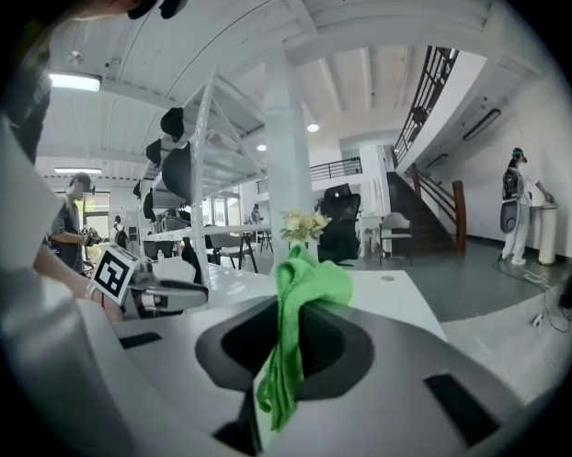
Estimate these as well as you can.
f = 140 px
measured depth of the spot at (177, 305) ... 0.168m
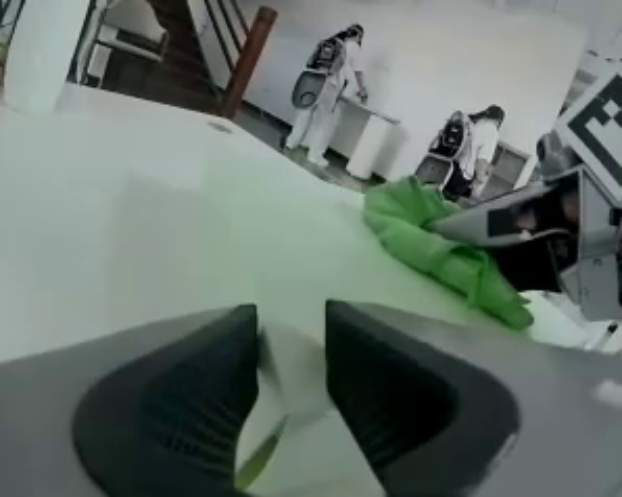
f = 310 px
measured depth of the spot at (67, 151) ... 0.239m
